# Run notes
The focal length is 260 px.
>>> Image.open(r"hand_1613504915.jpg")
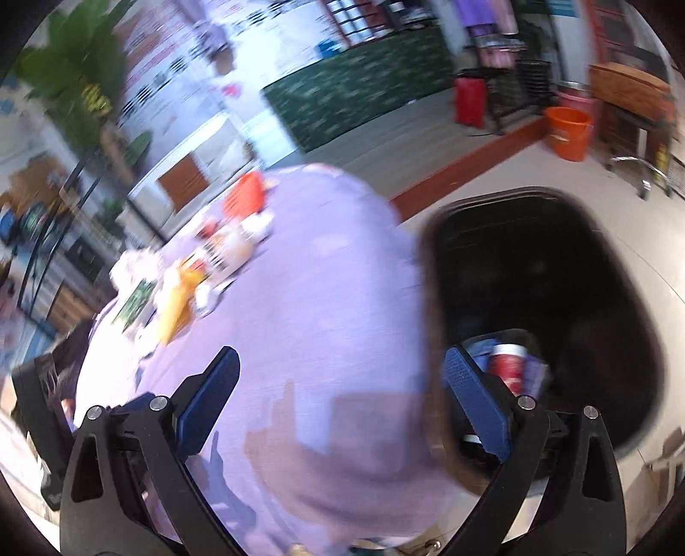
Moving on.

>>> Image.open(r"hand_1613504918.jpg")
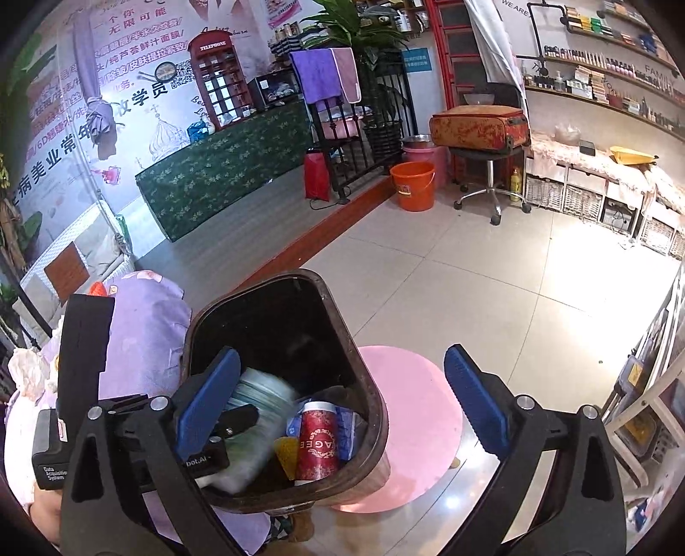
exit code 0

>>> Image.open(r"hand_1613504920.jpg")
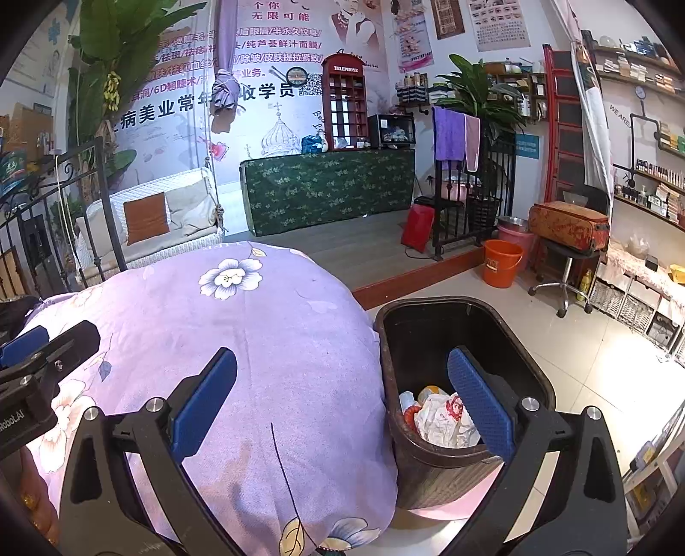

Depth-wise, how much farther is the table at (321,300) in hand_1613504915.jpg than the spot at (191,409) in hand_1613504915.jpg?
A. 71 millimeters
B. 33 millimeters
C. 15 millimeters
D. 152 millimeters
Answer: D. 152 millimeters
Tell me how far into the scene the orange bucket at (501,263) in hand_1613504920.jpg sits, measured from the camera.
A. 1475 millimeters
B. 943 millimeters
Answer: A. 1475 millimeters
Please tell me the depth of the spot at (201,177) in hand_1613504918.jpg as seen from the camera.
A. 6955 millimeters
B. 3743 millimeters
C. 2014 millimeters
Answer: C. 2014 millimeters
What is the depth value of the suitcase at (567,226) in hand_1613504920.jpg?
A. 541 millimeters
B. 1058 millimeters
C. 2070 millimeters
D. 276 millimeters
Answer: B. 1058 millimeters
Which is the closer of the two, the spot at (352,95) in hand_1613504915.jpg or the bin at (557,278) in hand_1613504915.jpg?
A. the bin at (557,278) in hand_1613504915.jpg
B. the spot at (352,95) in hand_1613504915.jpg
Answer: A. the bin at (557,278) in hand_1613504915.jpg
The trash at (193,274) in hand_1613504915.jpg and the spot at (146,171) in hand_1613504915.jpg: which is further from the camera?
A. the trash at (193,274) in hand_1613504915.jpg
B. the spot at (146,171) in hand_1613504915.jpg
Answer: B. the spot at (146,171) in hand_1613504915.jpg
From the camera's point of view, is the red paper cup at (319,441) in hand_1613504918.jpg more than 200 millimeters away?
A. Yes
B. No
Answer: A. Yes
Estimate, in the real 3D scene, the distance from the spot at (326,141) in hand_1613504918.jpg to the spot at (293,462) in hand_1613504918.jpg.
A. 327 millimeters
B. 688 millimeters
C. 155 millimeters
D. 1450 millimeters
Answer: D. 1450 millimeters
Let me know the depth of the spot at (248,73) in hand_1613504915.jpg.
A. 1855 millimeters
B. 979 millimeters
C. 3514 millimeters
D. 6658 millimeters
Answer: A. 1855 millimeters
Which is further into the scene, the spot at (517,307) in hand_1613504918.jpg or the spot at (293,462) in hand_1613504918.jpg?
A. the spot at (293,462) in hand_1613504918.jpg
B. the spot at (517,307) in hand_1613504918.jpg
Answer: B. the spot at (517,307) in hand_1613504918.jpg
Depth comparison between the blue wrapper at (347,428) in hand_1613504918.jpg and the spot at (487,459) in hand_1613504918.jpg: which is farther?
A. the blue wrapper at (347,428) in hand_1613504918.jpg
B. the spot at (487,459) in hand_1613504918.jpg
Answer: B. the spot at (487,459) in hand_1613504918.jpg
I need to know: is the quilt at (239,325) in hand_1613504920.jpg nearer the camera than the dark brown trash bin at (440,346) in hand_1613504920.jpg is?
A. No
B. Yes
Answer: B. Yes
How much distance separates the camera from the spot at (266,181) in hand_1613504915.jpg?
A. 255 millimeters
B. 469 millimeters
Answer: B. 469 millimeters
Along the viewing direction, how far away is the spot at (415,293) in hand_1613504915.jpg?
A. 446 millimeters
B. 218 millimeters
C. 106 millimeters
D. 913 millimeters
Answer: B. 218 millimeters
